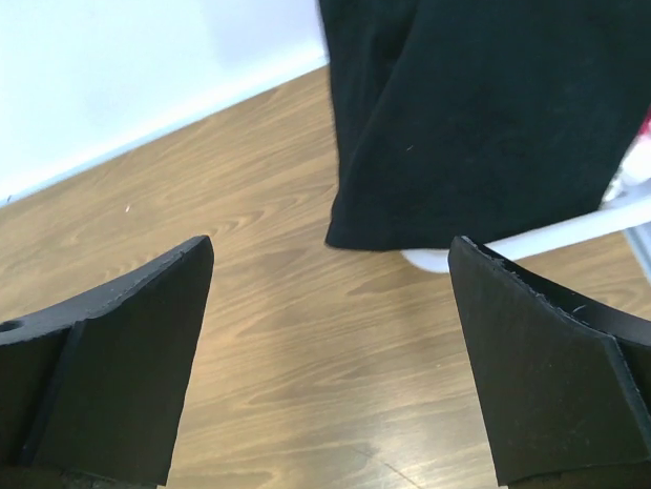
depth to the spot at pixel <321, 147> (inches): 22.0
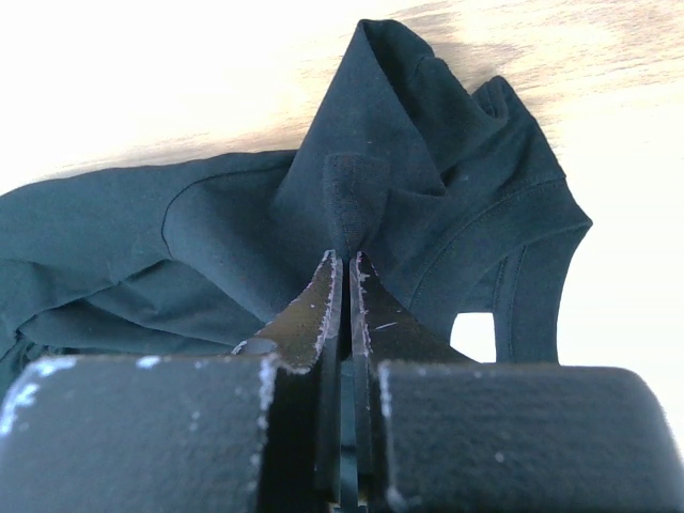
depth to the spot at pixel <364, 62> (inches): 9.0
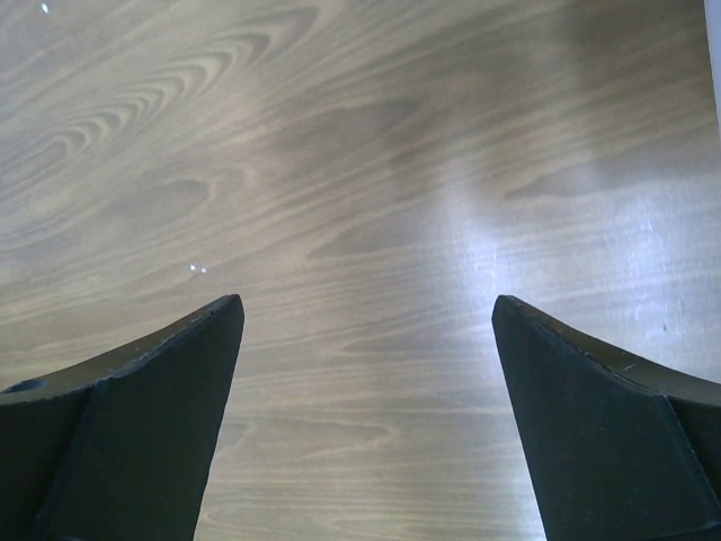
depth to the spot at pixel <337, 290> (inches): 11.4
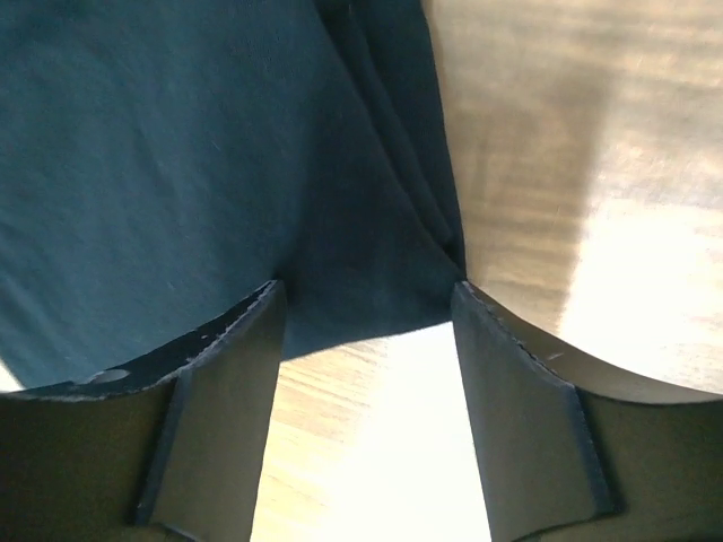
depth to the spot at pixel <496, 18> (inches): 4.8
